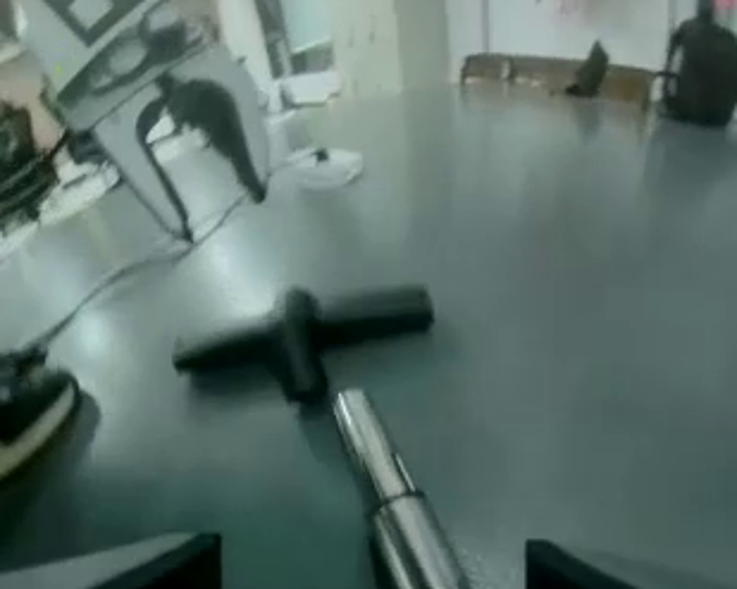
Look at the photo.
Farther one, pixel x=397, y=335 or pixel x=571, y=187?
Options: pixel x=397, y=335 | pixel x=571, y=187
pixel x=571, y=187

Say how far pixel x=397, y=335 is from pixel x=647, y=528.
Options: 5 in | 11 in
11 in

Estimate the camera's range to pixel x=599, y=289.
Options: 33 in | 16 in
16 in

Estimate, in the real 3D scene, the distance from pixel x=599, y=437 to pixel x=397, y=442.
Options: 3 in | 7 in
7 in

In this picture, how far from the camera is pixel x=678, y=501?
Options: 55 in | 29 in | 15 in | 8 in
8 in

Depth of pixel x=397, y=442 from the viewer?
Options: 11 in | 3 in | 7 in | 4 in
11 in

